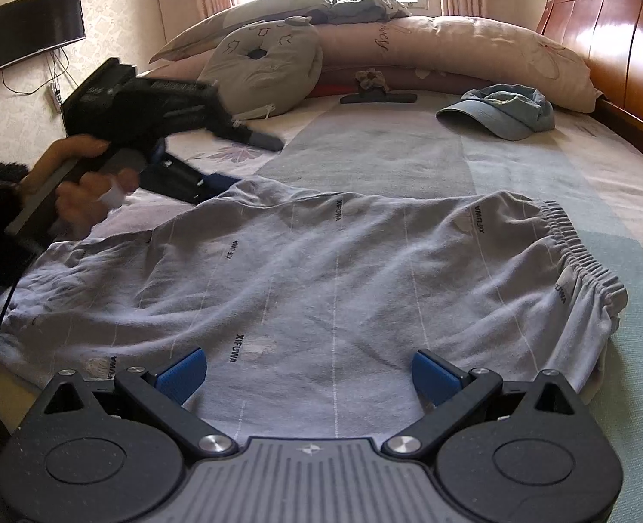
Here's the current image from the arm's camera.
Input: Of the spot at (96, 66) and the spot at (58, 171), which has the smaller depth? Answer in a sentence.
Output: Comparing the spot at (96, 66) with the spot at (58, 171), the nearer to the camera is the spot at (58, 171).
Input: Of the spot at (138, 135) and the spot at (84, 335), which has the smaller depth? Answer in a sentence.
Output: Comparing the spot at (138, 135) with the spot at (84, 335), the nearer to the camera is the spot at (84, 335).
Input: Of the spot at (365, 326) and the spot at (472, 210), which has the smaller depth? Answer in a sentence.
Output: Comparing the spot at (365, 326) with the spot at (472, 210), the nearer to the camera is the spot at (365, 326).
Input: How far is the spot at (232, 331) from me, looking through this camera? No need to be exact. Answer in a sentence.
Output: The estimated depth of the spot at (232, 331) from the camera is 17cm.
Input: Could you tell me how far apart the spot at (96, 66) and the spot at (365, 326) really are? No need to be exact. Answer in a sentence.
Output: The distance from the spot at (96, 66) to the spot at (365, 326) is 242cm.
Input: What distance is there between the spot at (84, 335) and the spot at (58, 171)? No need to be exact. Answer in a sentence.
Output: Going straight from the spot at (84, 335) to the spot at (58, 171) covers 13cm.
